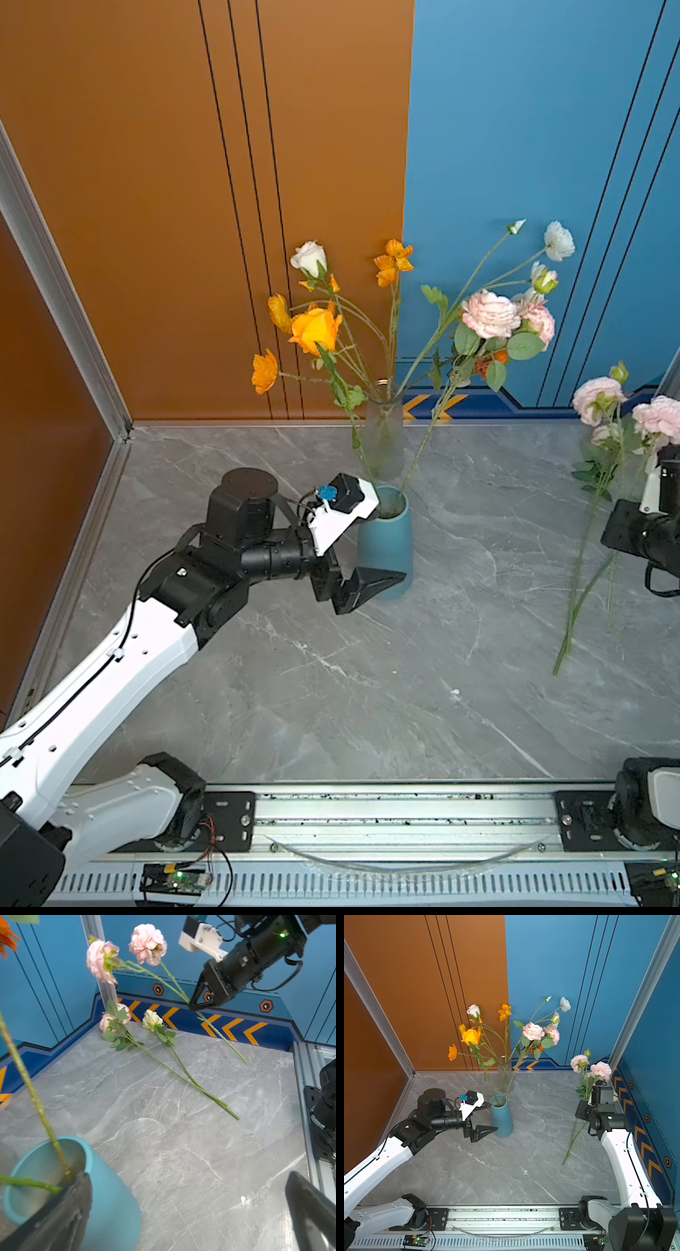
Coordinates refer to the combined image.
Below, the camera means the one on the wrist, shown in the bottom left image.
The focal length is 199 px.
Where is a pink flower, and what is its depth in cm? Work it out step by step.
Pixel: (148, 943)
Edge pixels: (130, 942), (167, 947)
Span in pixels = √((167 − 130)² + (947 − 942)²) = 37 px
Real span ≈ 7.4 cm
Distance from the camera = focal length × real span / span in pixels = 199 × 7.4 / 37 = 39.8 cm
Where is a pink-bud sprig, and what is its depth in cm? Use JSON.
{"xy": [116, 1019], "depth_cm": 69.3}
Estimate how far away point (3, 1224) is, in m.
0.327
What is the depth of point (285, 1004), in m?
0.650
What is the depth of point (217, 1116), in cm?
48.5
